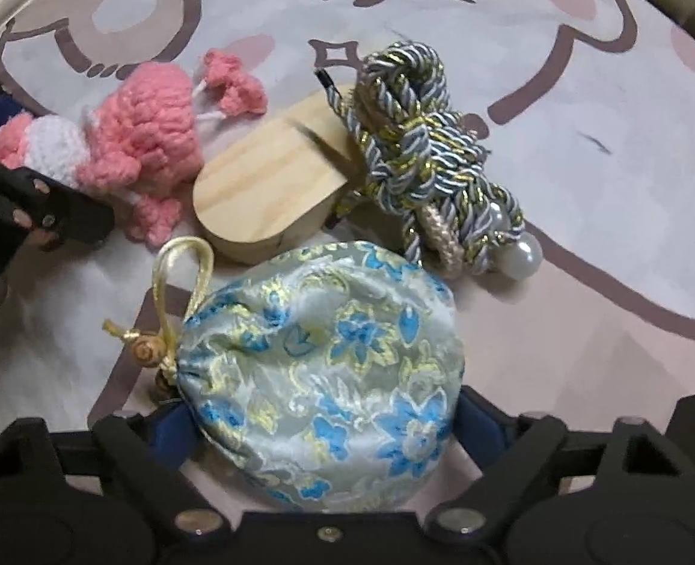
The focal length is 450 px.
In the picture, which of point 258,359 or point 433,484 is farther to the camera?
point 433,484

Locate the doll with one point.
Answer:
(143, 136)

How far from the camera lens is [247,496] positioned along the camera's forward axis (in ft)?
0.486

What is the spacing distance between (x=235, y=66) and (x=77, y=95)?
106mm

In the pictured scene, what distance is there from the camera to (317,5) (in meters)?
0.230

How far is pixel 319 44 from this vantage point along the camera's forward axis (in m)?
0.219

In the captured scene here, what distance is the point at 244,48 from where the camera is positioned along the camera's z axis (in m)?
0.218

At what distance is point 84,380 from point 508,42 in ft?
0.916

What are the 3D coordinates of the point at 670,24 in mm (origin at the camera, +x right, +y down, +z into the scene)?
(256, -202, 240)

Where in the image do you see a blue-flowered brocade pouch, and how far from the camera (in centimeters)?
(324, 370), 12.2 centimeters

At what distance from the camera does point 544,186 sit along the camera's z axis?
19.5cm

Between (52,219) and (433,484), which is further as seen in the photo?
(433,484)

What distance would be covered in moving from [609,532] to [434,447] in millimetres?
78

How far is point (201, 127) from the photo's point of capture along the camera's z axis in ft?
0.659

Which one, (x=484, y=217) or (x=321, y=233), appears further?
(x=321, y=233)

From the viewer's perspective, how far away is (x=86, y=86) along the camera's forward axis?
0.213 meters

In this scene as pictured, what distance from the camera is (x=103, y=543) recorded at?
4.6 centimetres

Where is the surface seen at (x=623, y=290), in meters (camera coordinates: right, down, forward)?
(0.129, 0.004, 0.181)

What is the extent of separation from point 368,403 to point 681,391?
162mm
